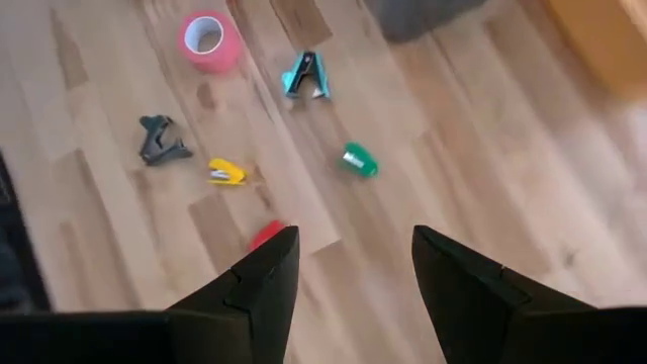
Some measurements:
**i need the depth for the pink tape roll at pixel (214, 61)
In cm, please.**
Approx. 34.1 cm

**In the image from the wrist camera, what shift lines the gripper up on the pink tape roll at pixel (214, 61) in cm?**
Left: 13.2 cm, then up: 5.4 cm

